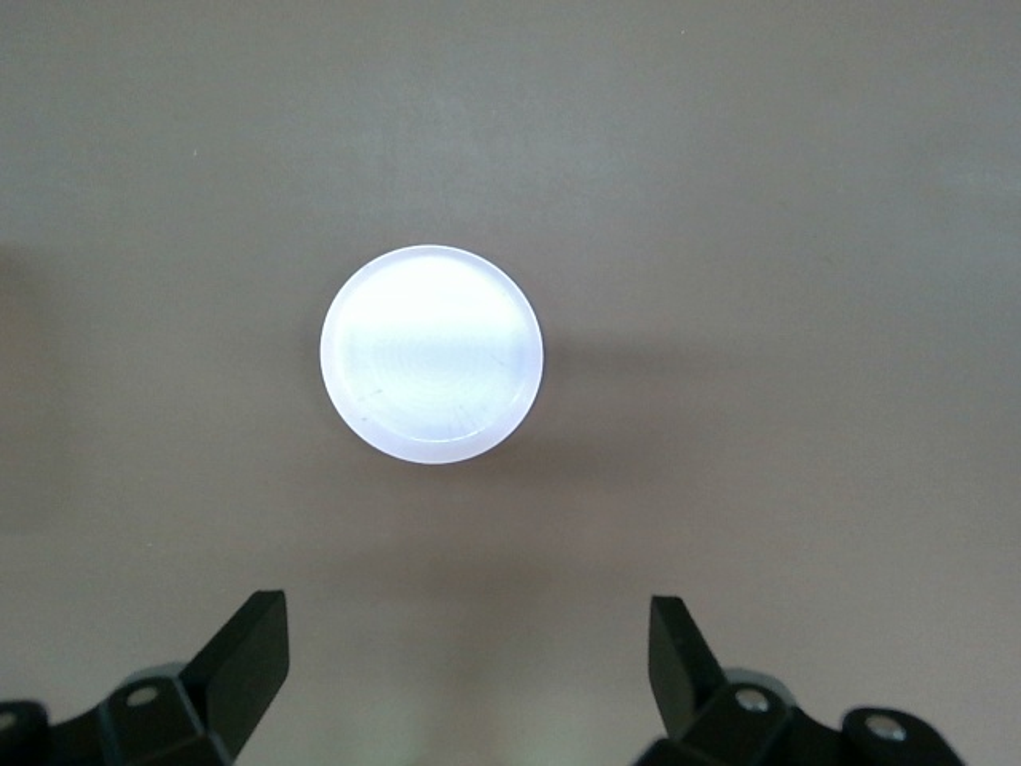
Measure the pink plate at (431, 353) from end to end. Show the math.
Physical span ≈ 18.6 cm
Opposite edges: (319, 355), (543, 355)
Span in pixels = 543 - 319 = 224 px
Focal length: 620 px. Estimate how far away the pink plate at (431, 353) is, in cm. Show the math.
Depth = focal length × physical span / span in pixels = 620 × 18.6 / 224 = 51.5 cm
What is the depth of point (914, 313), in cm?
53.5
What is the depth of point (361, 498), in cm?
55.7
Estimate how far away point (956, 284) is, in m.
0.531
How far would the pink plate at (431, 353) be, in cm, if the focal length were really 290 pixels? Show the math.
Depth = focal length × physical span / span in pixels = 290 × 18.6 / 224 = 24.1 cm
